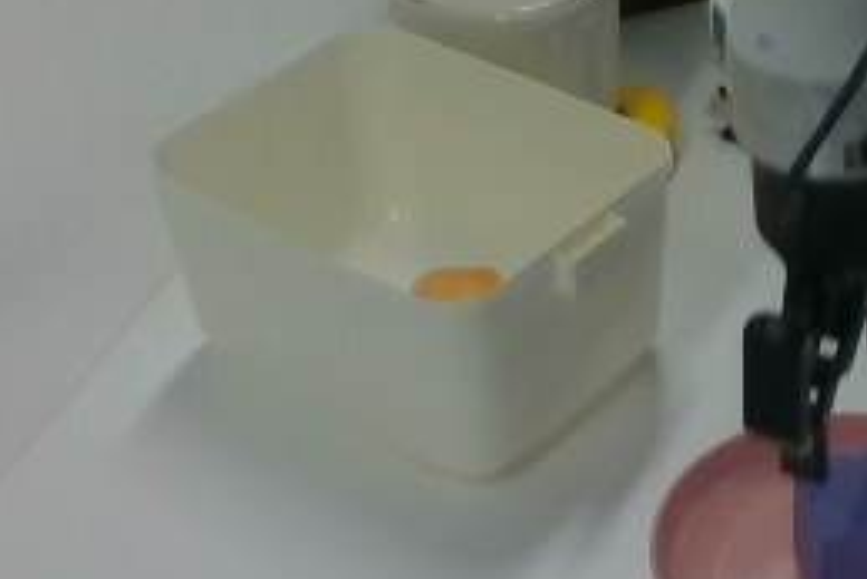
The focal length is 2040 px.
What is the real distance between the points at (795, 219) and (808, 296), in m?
0.039
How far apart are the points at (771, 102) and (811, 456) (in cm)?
18.4
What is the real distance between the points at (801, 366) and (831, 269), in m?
0.042
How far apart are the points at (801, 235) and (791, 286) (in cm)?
3.0
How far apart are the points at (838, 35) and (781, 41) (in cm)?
2.2
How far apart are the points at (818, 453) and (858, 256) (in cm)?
10.5
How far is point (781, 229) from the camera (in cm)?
83.5
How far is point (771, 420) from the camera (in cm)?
86.5
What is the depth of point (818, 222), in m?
0.822
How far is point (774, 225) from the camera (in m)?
0.838
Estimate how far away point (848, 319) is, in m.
0.864
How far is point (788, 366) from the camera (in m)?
0.834
